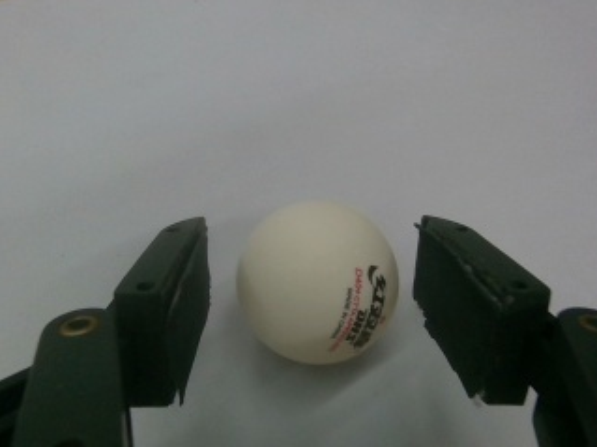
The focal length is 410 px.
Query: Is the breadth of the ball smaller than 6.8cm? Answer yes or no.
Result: yes
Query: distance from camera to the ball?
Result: In this image, the depth of the ball is roughly 8.5cm.
